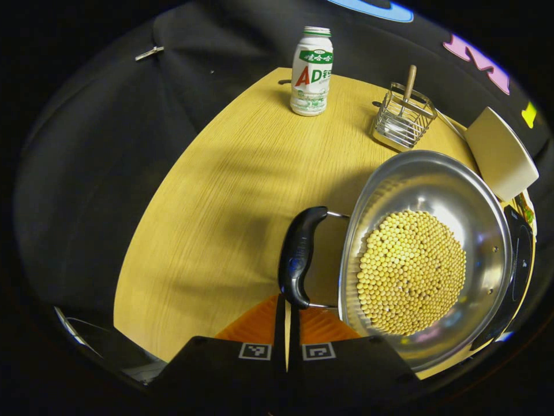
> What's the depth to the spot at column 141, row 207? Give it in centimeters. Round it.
57 centimeters.
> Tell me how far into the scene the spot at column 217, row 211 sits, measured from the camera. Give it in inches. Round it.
8 inches.
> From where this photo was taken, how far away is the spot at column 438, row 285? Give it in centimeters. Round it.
14 centimeters.
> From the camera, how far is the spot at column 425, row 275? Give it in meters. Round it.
0.15 meters.
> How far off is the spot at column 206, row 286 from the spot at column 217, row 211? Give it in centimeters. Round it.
9 centimeters.
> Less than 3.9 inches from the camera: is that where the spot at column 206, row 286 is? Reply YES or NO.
NO.
